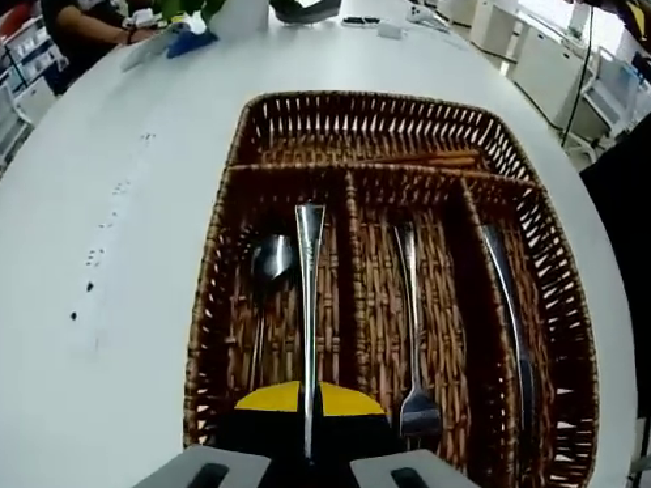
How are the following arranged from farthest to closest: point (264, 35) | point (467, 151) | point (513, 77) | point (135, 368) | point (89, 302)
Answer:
point (513, 77) → point (264, 35) → point (467, 151) → point (89, 302) → point (135, 368)

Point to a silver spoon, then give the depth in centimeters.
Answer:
(267, 271), 18.0 centimeters

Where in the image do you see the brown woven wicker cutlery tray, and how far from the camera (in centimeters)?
(218, 289), 15.2 centimeters

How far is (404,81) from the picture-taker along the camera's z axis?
0.33 metres

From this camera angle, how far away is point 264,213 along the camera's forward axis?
199 millimetres

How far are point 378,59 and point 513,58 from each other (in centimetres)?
341.0

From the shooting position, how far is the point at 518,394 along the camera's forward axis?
14.0 cm

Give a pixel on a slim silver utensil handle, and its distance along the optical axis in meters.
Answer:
(309, 302), 0.117 meters

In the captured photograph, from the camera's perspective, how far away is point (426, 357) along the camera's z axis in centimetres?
15.7

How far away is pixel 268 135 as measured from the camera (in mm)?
248

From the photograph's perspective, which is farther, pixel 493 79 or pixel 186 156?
pixel 493 79

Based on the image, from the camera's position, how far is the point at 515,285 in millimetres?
181

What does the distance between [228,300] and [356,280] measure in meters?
0.08

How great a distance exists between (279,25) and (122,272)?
0.61 m

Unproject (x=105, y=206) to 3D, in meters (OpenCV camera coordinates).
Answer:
(-0.236, -0.042, 0.225)

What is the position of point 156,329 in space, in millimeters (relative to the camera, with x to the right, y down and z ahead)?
(-124, 62, 168)

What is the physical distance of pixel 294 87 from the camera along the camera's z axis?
12.55 inches

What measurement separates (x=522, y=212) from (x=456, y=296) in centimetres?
11.1

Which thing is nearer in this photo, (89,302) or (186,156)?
(89,302)

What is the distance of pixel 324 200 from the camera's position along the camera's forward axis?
198 millimetres
